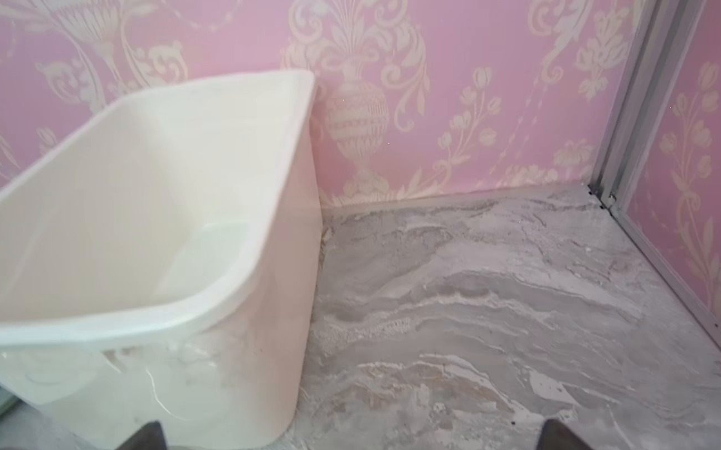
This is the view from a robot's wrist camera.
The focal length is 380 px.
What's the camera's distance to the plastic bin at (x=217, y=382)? 0.223 m.
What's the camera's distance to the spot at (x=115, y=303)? 0.367 m.
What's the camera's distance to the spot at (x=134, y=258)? 0.405 m.
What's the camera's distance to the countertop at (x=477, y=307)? 0.374 m.
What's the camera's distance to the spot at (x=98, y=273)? 0.351 m.
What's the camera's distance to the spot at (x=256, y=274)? 0.188 m.
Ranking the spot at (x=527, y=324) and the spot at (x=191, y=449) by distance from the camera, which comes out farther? The spot at (x=527, y=324).
